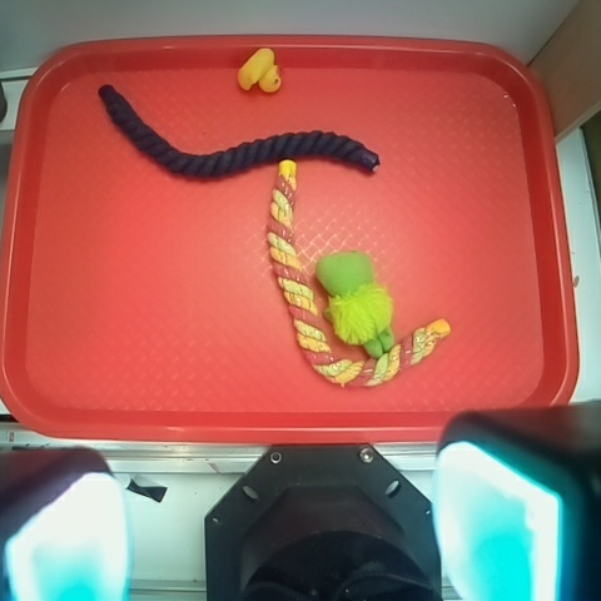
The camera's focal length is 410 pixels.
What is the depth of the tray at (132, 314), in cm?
29.8
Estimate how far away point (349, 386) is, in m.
0.288
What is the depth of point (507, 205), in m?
0.313
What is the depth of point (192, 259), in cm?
29.9
